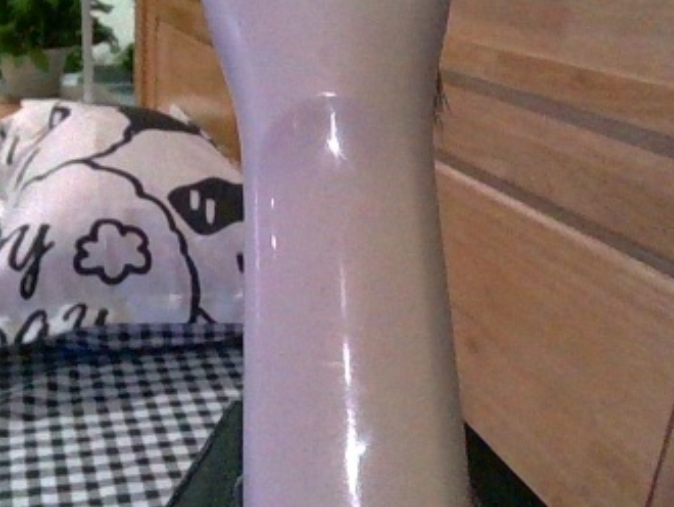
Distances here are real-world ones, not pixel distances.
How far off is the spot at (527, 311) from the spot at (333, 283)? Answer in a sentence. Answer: The real-world distance between the spot at (333, 283) and the spot at (527, 311) is approximately 47.9 centimeters.
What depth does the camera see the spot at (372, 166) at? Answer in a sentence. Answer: The distance from the camera to the spot at (372, 166) is 9.1 centimeters.
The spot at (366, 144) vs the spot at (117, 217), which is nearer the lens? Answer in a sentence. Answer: Of the spot at (366, 144) and the spot at (117, 217), nearest the camera position is the spot at (366, 144).
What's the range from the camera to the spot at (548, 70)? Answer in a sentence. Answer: The z-distance from the camera to the spot at (548, 70) is 51.3 centimeters.
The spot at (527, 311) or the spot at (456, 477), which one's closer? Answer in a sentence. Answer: Depth-wise, of the spot at (456, 477) and the spot at (527, 311), the nearer is the spot at (456, 477).
